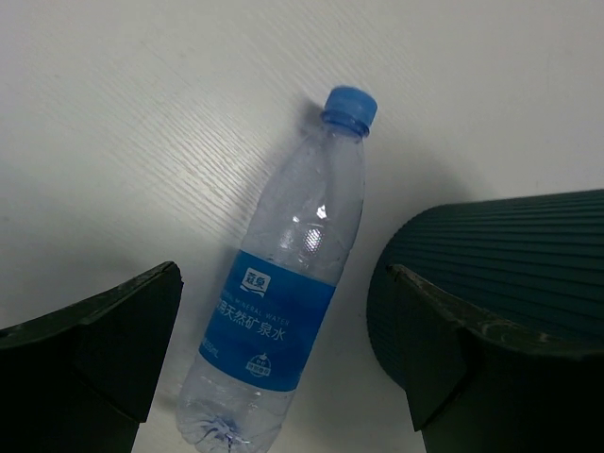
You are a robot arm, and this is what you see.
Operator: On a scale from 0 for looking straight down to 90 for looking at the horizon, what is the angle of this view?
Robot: 22°
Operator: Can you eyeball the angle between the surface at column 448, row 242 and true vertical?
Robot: 3°
